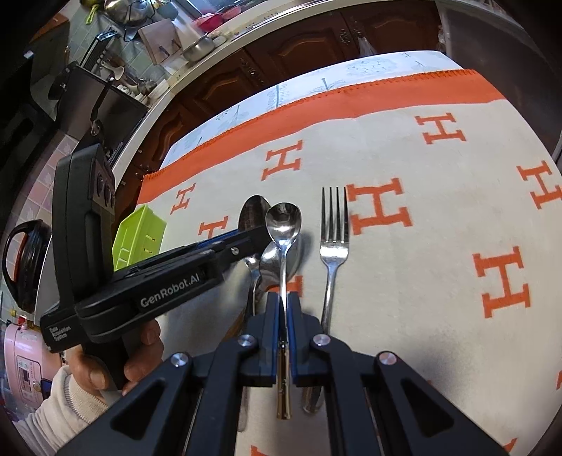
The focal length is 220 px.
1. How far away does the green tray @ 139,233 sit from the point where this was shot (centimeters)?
about 25.1 centimeters
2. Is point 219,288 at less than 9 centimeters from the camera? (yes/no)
no
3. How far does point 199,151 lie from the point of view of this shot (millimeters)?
about 347 millimeters
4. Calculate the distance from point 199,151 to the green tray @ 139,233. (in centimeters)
about 18.8 centimeters
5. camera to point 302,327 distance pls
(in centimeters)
about 8.7 centimeters
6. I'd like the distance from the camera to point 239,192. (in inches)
about 9.3 inches
